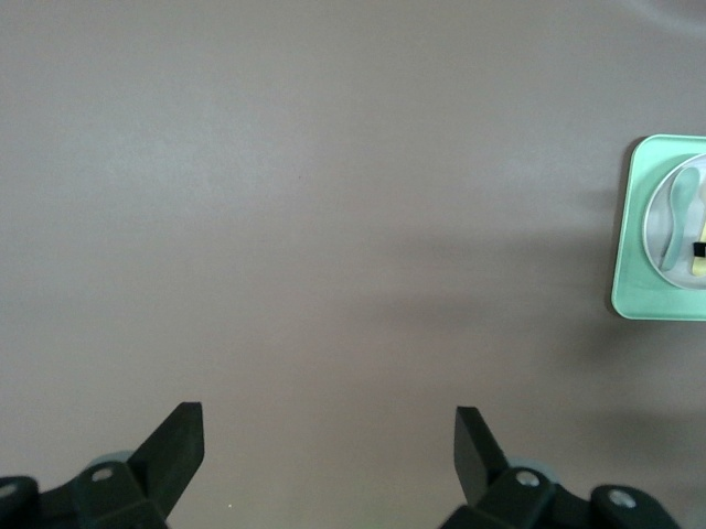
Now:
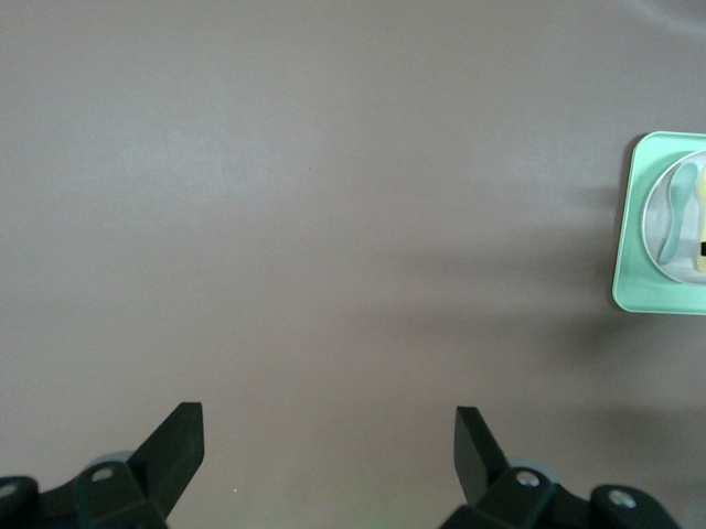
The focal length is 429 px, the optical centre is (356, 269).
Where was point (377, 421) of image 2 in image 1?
[374, 433]
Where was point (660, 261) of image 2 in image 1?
[662, 267]
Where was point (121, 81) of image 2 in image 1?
[102, 89]
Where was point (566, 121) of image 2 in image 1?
[563, 124]
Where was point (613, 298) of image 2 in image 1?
[613, 304]
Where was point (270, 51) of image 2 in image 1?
[256, 56]
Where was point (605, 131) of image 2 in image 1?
[603, 134]
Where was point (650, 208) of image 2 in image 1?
[651, 213]
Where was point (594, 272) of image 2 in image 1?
[593, 278]
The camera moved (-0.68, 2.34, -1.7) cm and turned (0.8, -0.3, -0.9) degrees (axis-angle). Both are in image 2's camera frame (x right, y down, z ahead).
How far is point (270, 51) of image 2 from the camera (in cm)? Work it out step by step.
Same point in image 1: (256, 56)
Lens distortion: small
Corrected for the turn = (256, 56) rotated by (-0.8, 0.3, 0.9) degrees = (262, 62)
Disparity in y = 62 - 51 = 11 px
Pixels from centre = 62 - 269 = -207 px
Depth = (focal length * move down - pixels from centre * move ahead) / disparity = (429 * 2.34 - (-207) * (-1.7)) / 11 = (1003.86 - 351.9) / 11 = 651.96 / 11 = 59.3 cm
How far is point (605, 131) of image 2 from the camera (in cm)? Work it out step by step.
Same point in image 1: (603, 134)
Lens distortion: small
Corrected for the turn = (603, 134) rotated by (-0.8, 0.3, 0.9) degrees = (607, 144)
Disparity in y = 144 - 131 = 13 px
Pixels from centre = 144 - 269 = -125 px
Depth = (focal length * move down - pixels from centre * move ahead) / disparity = (429 * 2.34 - (-125) * (-1.7)) / 13 = (1003.86 - 212.5) / 13 = 791.36 / 13 = 60.9 cm
